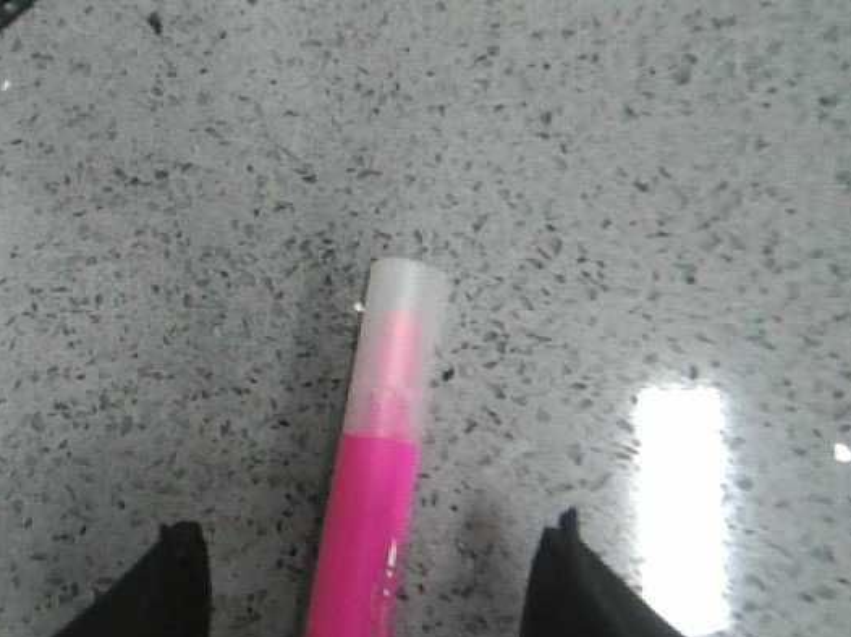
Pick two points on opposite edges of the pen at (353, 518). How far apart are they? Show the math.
Actual size ≈ 1.5 cm
Opposite edges: (325, 513), (405, 527)
Size in pixels = √((405 - 325)² + (527 - 513)²) = 81 px
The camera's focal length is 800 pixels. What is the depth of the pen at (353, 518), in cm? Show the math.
Distance from the camera = focal length · actual size / size in pixels = 800 · 1.5 / 81 = 14.8 cm
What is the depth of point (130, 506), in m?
0.167
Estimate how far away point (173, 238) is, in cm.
17.5
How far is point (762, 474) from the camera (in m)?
0.151
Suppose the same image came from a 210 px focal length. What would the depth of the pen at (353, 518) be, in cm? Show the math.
Distance from the camera = focal length · actual size / size in pixels = 210 · 1.5 / 81 = 3.9 cm
